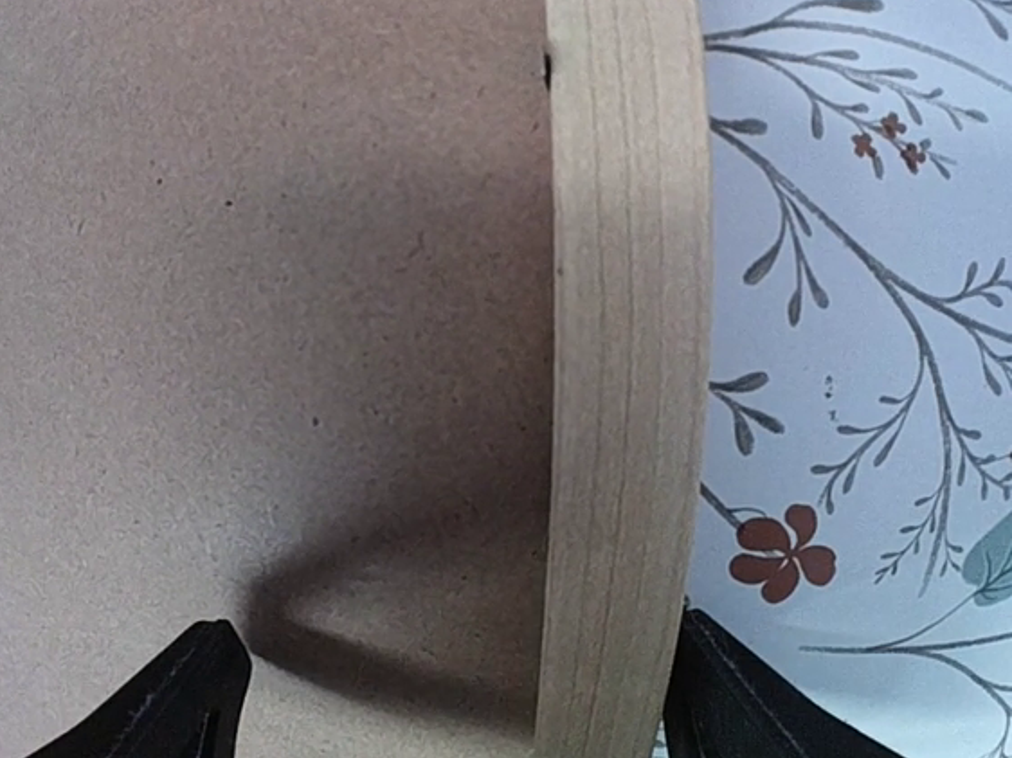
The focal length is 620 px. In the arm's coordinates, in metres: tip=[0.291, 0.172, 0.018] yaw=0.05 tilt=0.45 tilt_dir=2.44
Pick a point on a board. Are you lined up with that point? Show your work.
Board: at (220, 270)
Spot straight below the gripper: (458, 636)
Offset right in the picture ≈ -0.041 m
Offset up in the picture ≈ 0.063 m
Picture right, in the arm's axes = (cos(yaw), sin(yaw)) = (cos(0.05), sin(0.05)) = (0.999, 0.050)
Picture up, in the arm's axes = (-sin(yaw), cos(yaw)) = (-0.050, 0.999)
Move = offset right × picture right + offset up × picture up = -0.041 × (0.999, 0.050) + 0.063 × (-0.050, 0.999) = (-0.044, 0.061) m
New position = tip + move = (0.291, 0.172) + (-0.044, 0.061) = (0.247, 0.233) m
Length of the move = √((-0.044)² + 0.061²) = 0.075 m
Lined up (within 0.02 m)? 0.075 ≥ 0.02, so no
